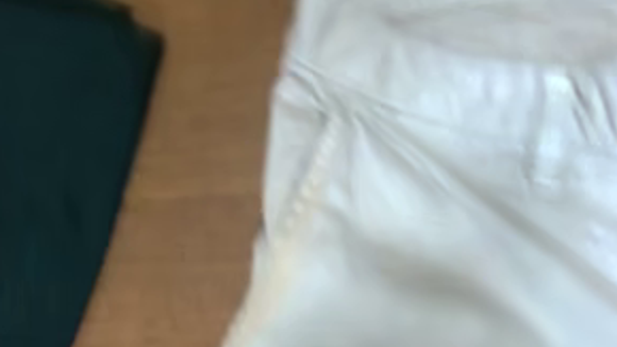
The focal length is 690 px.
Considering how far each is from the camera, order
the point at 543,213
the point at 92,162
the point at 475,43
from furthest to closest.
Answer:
the point at 92,162, the point at 475,43, the point at 543,213

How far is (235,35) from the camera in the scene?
14.32 inches

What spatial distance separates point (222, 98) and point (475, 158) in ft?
0.433

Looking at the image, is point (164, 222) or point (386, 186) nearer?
point (386, 186)

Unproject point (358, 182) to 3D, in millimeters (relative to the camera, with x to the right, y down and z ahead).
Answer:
(24, 4, 329)

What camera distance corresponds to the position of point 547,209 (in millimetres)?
304

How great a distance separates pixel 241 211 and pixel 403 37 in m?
0.117

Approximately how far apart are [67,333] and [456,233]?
196 mm

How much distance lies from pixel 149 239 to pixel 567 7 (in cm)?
23.3

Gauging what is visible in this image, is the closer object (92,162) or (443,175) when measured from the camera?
(443,175)

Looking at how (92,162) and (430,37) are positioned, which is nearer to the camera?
(430,37)

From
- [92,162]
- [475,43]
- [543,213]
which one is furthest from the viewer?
[92,162]

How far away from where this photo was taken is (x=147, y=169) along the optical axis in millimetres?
360

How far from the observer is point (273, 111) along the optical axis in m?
0.347

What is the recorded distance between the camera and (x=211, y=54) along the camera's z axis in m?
0.365

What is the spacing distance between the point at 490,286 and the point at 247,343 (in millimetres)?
113

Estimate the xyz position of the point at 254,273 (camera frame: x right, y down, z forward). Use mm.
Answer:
(-26, 47, 333)

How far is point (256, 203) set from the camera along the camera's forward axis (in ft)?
1.118

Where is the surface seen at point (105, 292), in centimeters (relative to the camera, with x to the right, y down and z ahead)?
(-10.1, 5.9, 35.2)

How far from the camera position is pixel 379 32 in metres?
0.341

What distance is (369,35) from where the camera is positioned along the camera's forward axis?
1.123 ft

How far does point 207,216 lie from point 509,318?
0.490 feet

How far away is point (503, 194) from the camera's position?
311 millimetres
